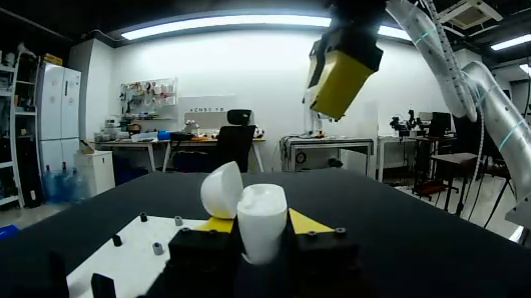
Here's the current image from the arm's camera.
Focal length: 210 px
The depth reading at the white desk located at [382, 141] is 2.63 meters.
